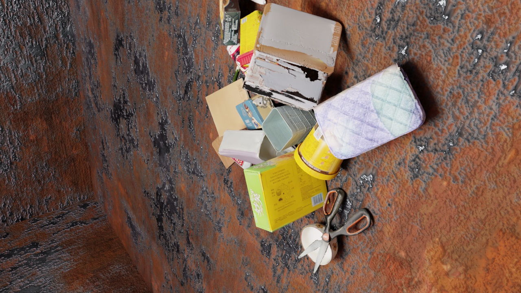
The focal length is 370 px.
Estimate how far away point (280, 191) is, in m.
0.922
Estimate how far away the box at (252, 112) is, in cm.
105.9
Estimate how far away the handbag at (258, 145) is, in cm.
108.1
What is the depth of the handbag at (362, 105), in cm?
74.9
